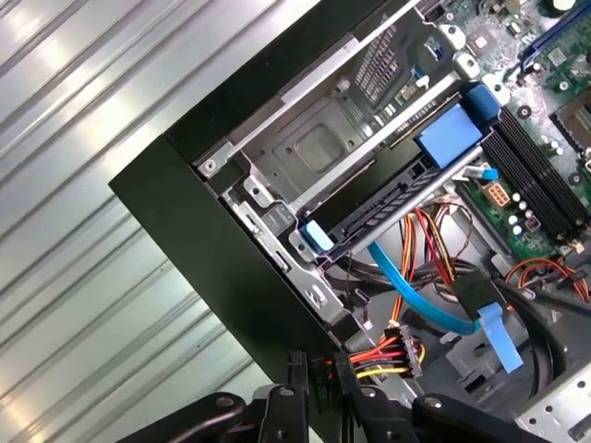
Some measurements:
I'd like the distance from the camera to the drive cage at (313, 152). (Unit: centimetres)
Roughly 33.6cm from the viewpoint.
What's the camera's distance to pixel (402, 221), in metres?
It's 0.319m away.
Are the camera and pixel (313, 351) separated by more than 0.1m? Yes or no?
yes
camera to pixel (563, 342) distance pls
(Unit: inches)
Around 9.8in.
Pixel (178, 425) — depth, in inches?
Close to 3.5in.
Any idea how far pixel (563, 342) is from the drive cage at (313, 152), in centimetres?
It's about 24.1cm.
